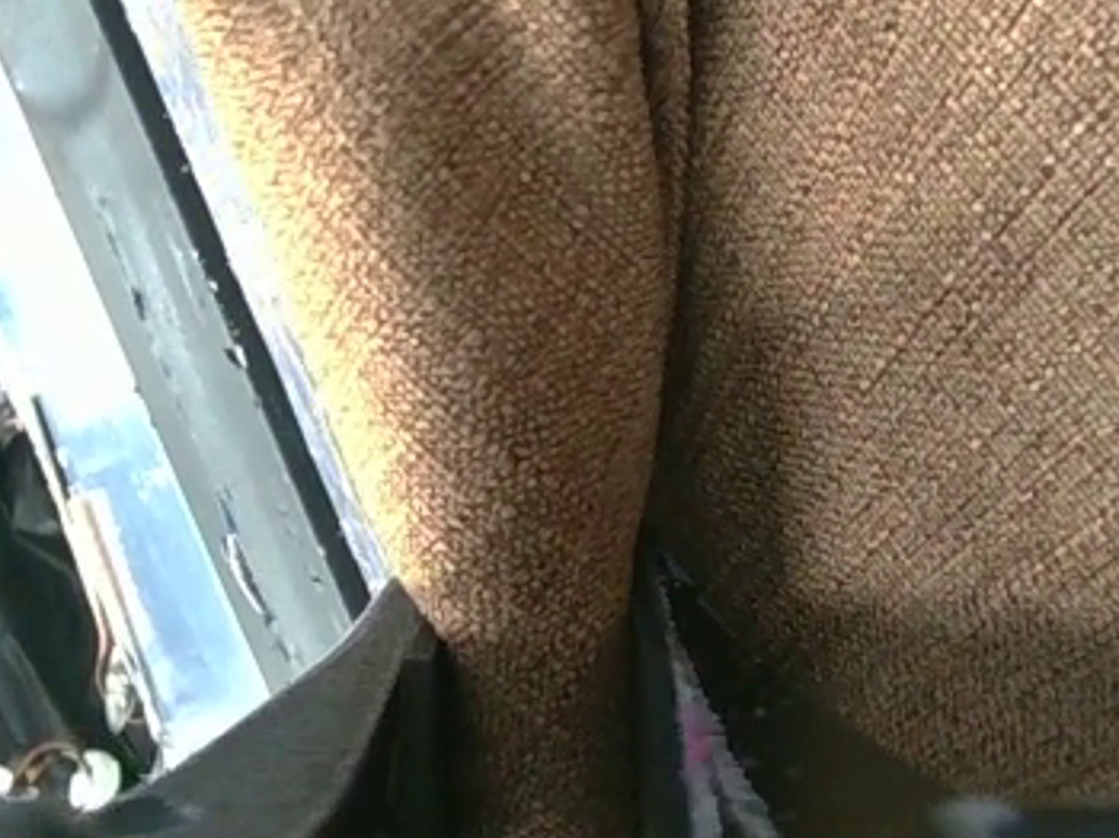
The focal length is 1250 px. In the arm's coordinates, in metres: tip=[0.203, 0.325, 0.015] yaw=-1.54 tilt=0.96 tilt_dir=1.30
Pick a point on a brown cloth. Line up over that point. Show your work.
Brown cloth: pixel (944, 129)
Spot straight below the gripper: (613, 548)
Offset right in the picture: about 0.039 m
Offset up in the picture: about 0.069 m
Picture right, in the arm's axes = (cos(yaw), sin(yaw)) = (cos(-1.54), sin(-1.54)) = (0.031, -1.000)
Picture up, in the arm's axes = (-sin(yaw), cos(yaw)) = (1.000, 0.031)
Move = offset right * picture right + offset up * picture up = 0.039 * (0.031, -1.000) + 0.069 * (1.000, 0.031) = (0.070, -0.037) m
Target = tip + move = (0.203, 0.325) + (0.070, -0.037) = (0.273, 0.288) m
Distance to move = sqrt(0.070^2 + (-0.037)^2) = 0.079 m
Already lined up (within 0.02 m)? 0.079 >= 0.02, so no
